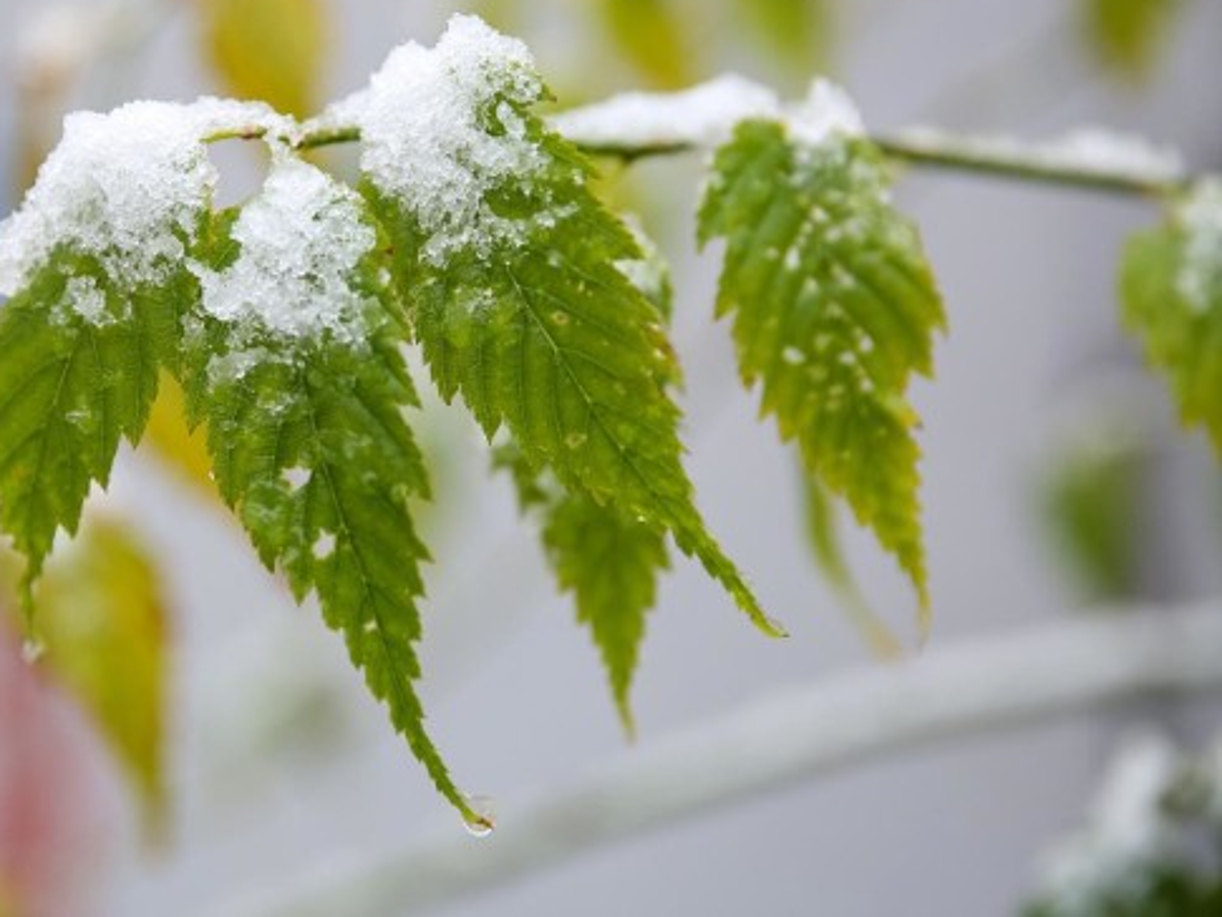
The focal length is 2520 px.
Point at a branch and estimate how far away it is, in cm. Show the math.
Location: (903, 149)
Endpoints: (222, 134), (1190, 180)
Size in pixels = √((1190 − 222)² + (180 − 134)²) = 969 px
Actual size ≈ 7.6 cm
Depth = focal length × actual size ÷ size in pixels = 2520 × 7.6 ÷ 969 = 19.8 cm
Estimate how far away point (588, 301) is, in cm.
16.0
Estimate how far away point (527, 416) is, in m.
0.157
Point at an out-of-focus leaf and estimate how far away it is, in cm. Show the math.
Location: (114, 651)
Endpoints: (86, 517), (159, 840)
Size in pixels = √((159 − 86)² + (840 − 517)²) = 331 px
Actual size ≈ 3.4 cm
Depth = focal length × actual size ÷ size in pixels = 2520 × 3.4 ÷ 331 = 25.9 cm
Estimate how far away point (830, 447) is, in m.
0.176
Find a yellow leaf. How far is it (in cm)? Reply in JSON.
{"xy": [255, 3], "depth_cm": 28.8}
